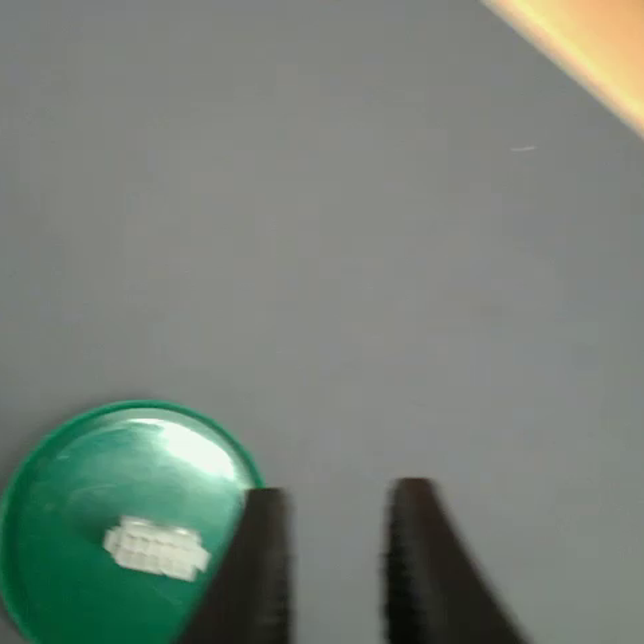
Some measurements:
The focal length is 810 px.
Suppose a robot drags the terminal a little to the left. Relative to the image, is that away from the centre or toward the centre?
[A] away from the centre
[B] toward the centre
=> [A]
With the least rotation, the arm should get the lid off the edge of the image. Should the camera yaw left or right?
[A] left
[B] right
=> [B]
